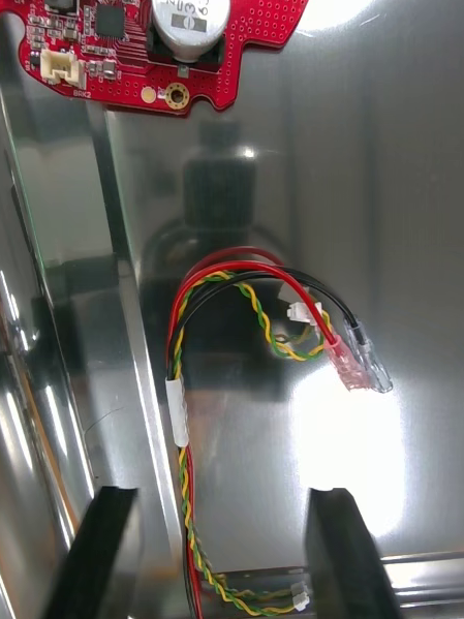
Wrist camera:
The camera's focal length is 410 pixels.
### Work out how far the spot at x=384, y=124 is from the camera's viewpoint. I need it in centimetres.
Roughly 10.8 centimetres.

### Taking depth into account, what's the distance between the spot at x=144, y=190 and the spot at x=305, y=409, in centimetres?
About 8.4 centimetres.

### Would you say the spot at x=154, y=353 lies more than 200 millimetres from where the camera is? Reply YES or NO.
NO

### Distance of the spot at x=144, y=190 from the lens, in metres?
Roughly 0.112 metres.

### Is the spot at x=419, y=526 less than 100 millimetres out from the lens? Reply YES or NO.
NO

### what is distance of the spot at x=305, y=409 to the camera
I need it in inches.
5.3 inches from the camera.

